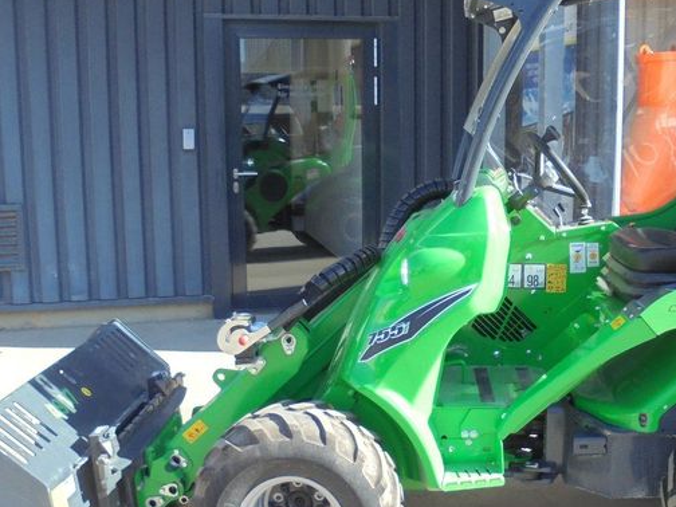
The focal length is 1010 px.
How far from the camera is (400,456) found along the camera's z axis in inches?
148

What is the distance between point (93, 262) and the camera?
8063 mm

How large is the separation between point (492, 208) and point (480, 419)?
2.55ft

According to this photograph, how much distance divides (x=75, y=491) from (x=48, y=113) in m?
4.86

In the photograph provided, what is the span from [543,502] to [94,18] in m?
5.19

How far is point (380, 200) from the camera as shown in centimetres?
846

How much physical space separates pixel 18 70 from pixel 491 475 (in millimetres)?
5578

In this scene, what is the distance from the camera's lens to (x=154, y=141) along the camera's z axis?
803cm

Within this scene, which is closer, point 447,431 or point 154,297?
point 447,431

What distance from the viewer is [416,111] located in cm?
839

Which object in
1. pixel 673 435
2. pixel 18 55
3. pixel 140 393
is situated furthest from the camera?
pixel 18 55

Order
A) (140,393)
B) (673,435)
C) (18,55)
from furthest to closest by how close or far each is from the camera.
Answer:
(18,55) > (140,393) > (673,435)

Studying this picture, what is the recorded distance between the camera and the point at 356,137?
8407mm

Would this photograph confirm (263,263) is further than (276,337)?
Yes

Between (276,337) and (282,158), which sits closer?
(276,337)

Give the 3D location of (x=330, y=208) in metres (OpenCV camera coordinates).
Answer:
(-0.05, -0.38, 8.53)

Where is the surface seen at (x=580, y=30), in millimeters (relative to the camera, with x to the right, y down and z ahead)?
(1026, -947, 4231)

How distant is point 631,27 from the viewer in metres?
4.78

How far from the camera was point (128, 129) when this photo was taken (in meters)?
7.99

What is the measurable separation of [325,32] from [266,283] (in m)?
2.08

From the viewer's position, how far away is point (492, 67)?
3.69m

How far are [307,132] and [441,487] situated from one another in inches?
201

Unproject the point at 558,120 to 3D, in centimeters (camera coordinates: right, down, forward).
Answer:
(96, -58, 433)
